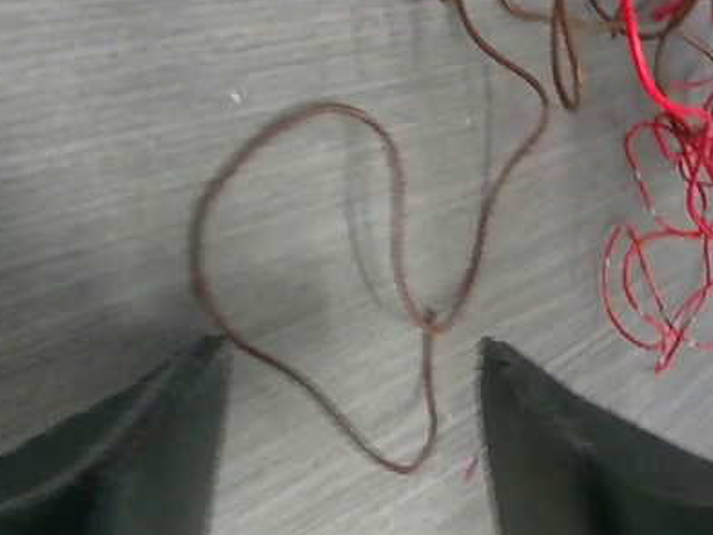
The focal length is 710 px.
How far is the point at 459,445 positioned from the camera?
8.32 inches

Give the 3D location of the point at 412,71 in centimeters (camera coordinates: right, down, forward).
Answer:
(1.4, -4.8, 17.6)

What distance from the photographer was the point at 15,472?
3.18 inches

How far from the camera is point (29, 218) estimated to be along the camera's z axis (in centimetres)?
12.7

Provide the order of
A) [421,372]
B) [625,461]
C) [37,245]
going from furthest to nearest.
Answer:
[421,372] → [37,245] → [625,461]

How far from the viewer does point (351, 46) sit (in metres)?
0.163

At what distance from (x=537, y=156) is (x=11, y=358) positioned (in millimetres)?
151

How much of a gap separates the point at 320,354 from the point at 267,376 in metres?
0.015

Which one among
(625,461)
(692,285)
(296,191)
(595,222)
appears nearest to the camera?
(625,461)

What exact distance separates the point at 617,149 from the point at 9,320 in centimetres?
19.1

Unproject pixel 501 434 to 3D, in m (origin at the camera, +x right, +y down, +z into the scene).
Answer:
(0.025, 0.029, 0.123)

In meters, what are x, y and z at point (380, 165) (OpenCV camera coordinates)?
(0.006, -0.025, 0.175)

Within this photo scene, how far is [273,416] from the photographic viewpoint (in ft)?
0.548

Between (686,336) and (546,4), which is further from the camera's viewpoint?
(686,336)

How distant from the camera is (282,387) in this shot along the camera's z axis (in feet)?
0.549

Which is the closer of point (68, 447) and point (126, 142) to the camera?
point (68, 447)

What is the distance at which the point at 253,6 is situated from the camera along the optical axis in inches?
5.77

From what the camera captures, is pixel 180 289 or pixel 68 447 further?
pixel 180 289

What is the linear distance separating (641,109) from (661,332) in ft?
0.294

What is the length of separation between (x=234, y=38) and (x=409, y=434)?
113 millimetres

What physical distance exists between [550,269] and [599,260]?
0.027 meters

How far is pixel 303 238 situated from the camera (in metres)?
0.164

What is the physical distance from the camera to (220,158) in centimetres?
14.8
